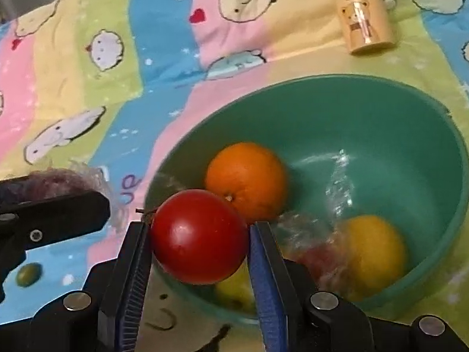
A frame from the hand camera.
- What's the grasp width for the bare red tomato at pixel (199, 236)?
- 3.1 cm
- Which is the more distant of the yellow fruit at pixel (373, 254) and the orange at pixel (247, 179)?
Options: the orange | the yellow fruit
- the orange
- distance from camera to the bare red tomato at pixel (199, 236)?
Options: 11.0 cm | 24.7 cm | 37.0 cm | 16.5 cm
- 11.0 cm
